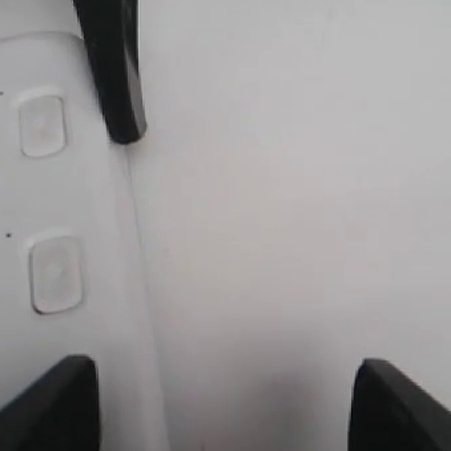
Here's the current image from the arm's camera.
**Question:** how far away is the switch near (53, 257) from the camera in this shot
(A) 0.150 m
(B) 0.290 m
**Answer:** A

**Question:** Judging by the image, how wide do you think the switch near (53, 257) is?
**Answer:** 0.011 m

